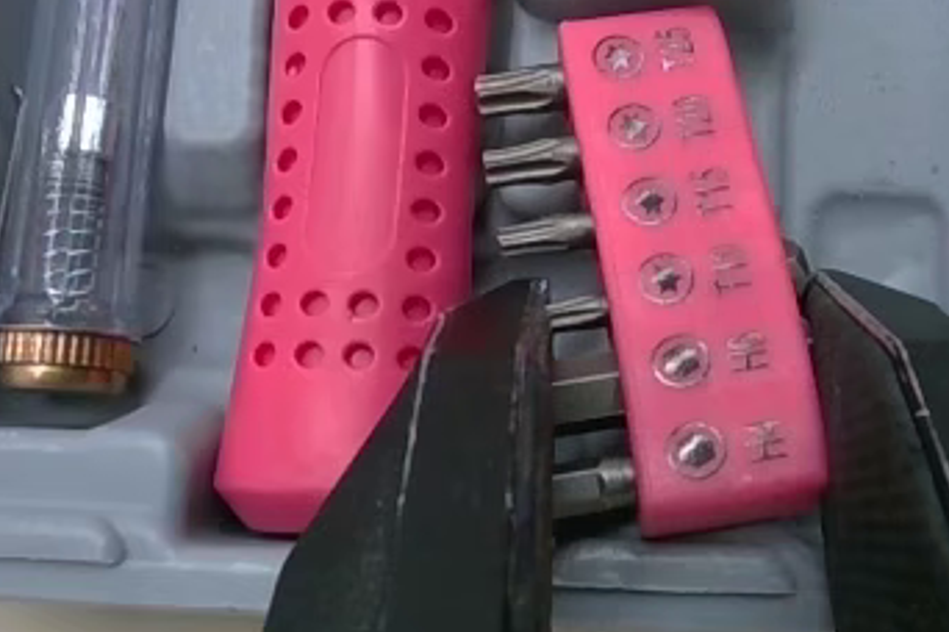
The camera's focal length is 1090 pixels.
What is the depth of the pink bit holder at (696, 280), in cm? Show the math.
True span: about 4.8 cm
Edge pixels: (651, 11), (738, 522)
Apparent span = sqrt((738 - 651)^2 + (522 - 11)^2) = 518 px
Distance = focal length * true span / apparent span = 1090 * 4.8 / 518 = 10.1 cm
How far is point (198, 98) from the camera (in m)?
0.11
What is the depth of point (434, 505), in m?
0.07
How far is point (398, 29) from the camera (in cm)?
10.4
